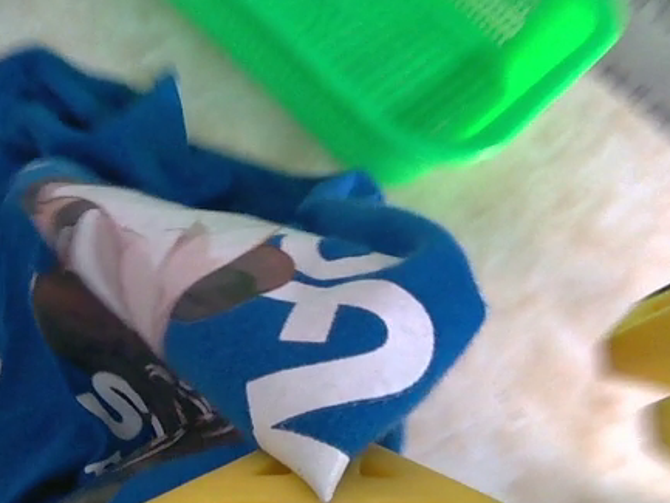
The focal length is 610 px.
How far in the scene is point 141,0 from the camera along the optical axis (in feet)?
1.500

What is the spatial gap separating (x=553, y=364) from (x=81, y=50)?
39.2 cm

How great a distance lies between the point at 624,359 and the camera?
24.1cm

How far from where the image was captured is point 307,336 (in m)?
0.084

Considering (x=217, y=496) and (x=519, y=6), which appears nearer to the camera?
(x=217, y=496)

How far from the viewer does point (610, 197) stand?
0.495 meters

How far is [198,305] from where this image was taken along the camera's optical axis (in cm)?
10.0

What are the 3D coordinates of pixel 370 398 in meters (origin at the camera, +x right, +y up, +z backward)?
(0.004, -0.019, -0.077)

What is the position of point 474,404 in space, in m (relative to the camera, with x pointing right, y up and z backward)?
(0.087, -0.096, -0.384)

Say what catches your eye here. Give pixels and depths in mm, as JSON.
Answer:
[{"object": "t-shirt", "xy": [347, 322], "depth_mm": 84}]

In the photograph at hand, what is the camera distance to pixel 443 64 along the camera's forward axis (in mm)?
506

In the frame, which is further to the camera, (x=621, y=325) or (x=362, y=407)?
(x=621, y=325)

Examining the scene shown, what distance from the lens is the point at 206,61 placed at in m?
0.448

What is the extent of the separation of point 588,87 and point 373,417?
0.548 meters

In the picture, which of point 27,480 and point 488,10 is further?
point 488,10

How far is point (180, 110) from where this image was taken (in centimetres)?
38.7

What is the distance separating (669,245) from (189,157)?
37.8 centimetres

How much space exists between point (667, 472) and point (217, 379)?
1.341 ft
